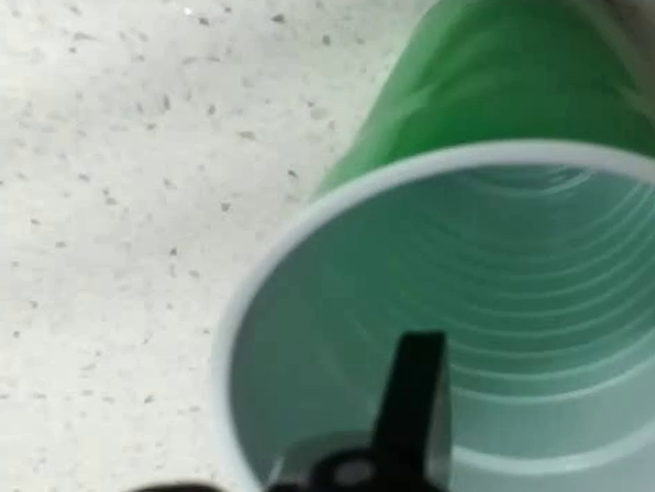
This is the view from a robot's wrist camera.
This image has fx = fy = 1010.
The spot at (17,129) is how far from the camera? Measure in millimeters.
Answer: 273
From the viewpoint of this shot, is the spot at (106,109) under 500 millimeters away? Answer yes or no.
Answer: yes
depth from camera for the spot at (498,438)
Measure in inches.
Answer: 7.7
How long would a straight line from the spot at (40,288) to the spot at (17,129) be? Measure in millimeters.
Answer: 50
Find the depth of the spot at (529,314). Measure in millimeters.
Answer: 210
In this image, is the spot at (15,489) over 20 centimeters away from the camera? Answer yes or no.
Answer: yes
